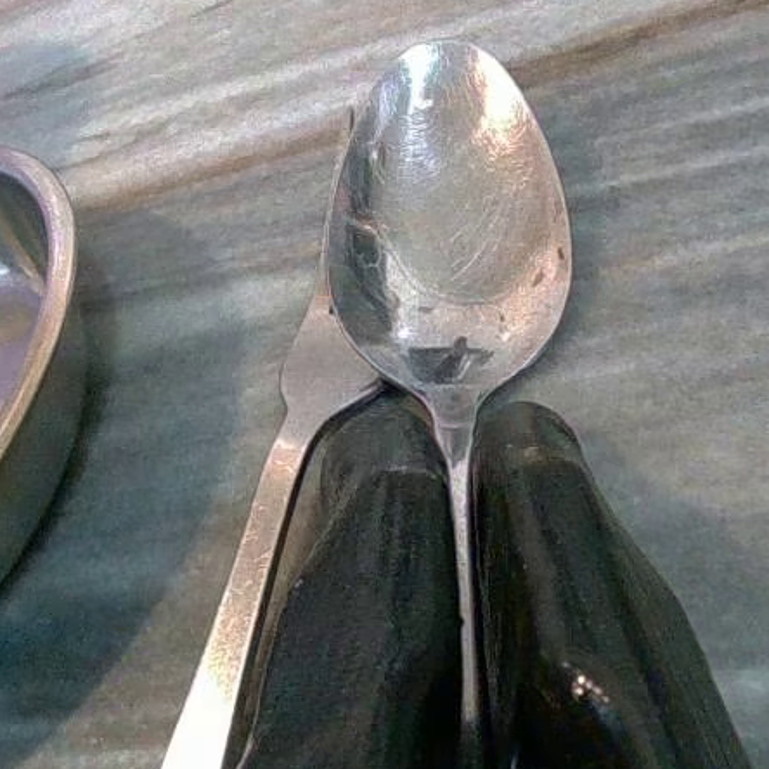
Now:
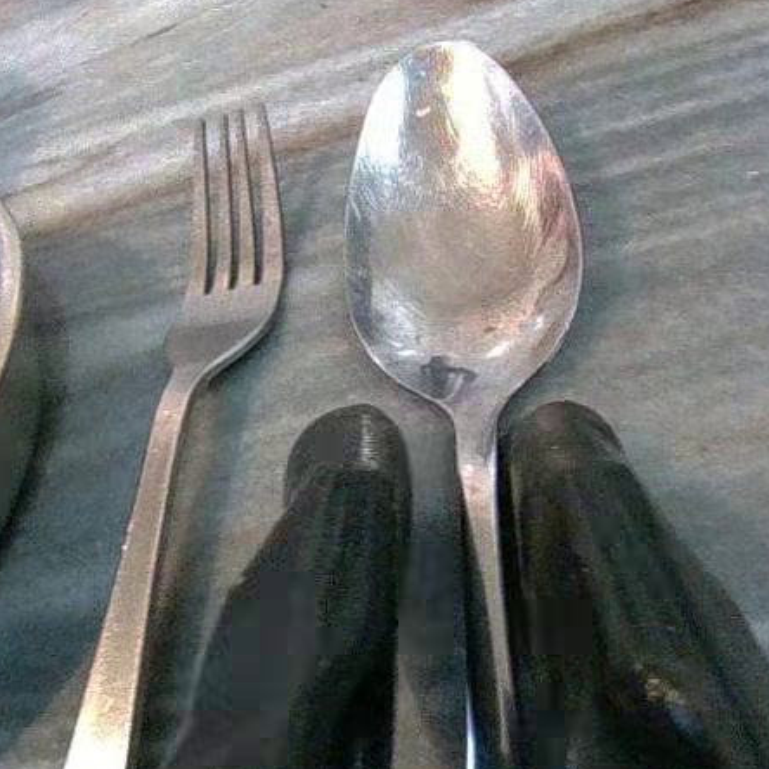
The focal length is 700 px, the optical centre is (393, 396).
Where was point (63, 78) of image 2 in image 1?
[116, 51]
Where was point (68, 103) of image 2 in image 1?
[121, 76]
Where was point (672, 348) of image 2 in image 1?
[759, 359]
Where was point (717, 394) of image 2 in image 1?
out of view
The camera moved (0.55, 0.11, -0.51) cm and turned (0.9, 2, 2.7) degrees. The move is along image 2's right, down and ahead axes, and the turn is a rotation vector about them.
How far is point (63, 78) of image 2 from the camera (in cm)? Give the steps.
In image 1: (116, 51)
Lens distortion: small
Corrected for the turn = (116, 51) rotated by (-0.9, -2, -2.7) degrees = (74, 74)
Parallax in x = 74 − 63 = 11 px
Pixels from centre = 74 − 393 = -319 px
Depth = (focal length × move right − pixels from centre × move ahead) / parallax = (700 × 0.55 − (-319) × (-0.51)) / 11 = (385 − 162.69) / 11 = 222.31 / 11 = 20.2 cm
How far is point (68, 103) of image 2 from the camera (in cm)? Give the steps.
In image 1: (121, 76)
Lens distortion: small
Corrected for the turn = (121, 76) rotated by (-0.9, -2, -2.7) degrees = (80, 98)
Parallax in x = 80 − 68 = 12 px
Pixels from centre = 80 − 393 = -313 px
Depth = (focal length × move right − pixels from centre × move ahead) / parallax = (700 × 0.55 − (-313) × (-0.51)) / 12 = (385 − 159.63) / 12 = 225.37 / 12 = 18.8 cm
